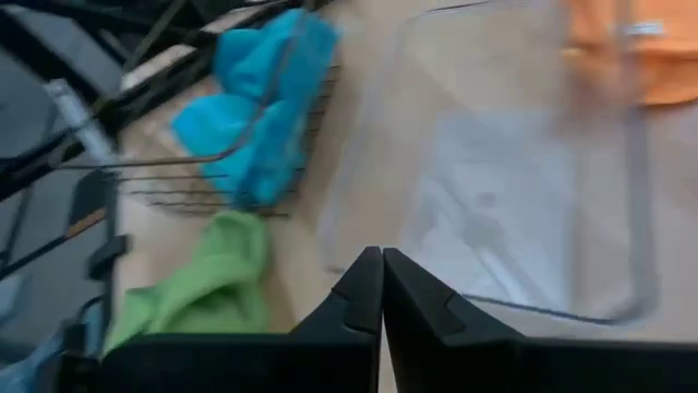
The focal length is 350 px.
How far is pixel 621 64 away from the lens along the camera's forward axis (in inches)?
11.60

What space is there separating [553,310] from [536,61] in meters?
0.253

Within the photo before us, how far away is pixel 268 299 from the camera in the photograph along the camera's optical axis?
1.016ft

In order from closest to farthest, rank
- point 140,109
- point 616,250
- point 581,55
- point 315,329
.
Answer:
1. point 315,329
2. point 616,250
3. point 581,55
4. point 140,109

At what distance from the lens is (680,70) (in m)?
0.279

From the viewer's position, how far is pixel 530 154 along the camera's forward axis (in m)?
0.300

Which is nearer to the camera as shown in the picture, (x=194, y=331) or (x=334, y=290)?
(x=334, y=290)

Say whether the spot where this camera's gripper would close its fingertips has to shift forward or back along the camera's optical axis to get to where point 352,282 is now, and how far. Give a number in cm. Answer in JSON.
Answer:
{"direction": "back", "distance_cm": 3.0}

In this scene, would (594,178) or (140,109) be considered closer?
(594,178)

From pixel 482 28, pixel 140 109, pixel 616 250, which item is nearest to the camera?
pixel 616 250

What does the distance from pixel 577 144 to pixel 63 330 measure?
484 mm

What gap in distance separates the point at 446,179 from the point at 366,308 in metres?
0.264

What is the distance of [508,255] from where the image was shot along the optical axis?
256 mm

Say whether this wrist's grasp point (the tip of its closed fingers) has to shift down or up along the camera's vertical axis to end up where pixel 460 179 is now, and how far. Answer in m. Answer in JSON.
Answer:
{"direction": "up", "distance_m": 0.035}

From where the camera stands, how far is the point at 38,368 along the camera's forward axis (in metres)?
0.292

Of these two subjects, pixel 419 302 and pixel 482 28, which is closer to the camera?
pixel 419 302

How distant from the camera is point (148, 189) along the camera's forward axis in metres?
0.465

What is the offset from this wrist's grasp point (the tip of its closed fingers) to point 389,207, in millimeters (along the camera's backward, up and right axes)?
(-210, 10, 24)

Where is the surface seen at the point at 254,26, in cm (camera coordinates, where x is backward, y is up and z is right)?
(-56.9, 27.8, -15.7)

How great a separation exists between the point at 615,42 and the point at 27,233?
285.0cm

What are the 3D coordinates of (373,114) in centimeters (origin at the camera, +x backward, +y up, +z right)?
(-39.4, 9.4, 2.4)

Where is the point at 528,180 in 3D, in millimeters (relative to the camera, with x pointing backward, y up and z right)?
(-287, 15, 144)

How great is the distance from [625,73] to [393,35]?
268mm

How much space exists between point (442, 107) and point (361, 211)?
0.140m

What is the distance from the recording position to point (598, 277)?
22.7cm

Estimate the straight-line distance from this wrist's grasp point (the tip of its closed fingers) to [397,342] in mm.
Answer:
29

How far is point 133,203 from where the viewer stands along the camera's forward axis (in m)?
0.458
